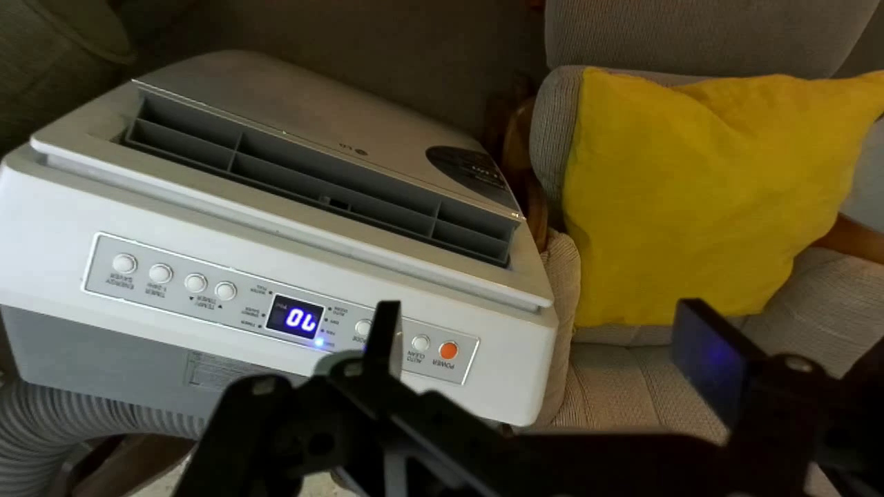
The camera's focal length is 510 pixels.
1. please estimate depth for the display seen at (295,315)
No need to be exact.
The camera sees the display seen at (295,315) at a depth of 42 centimeters.
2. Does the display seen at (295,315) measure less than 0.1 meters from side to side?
Yes
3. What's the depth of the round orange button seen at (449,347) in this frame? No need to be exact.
The estimated depth of the round orange button seen at (449,347) from the camera is 45 centimeters.
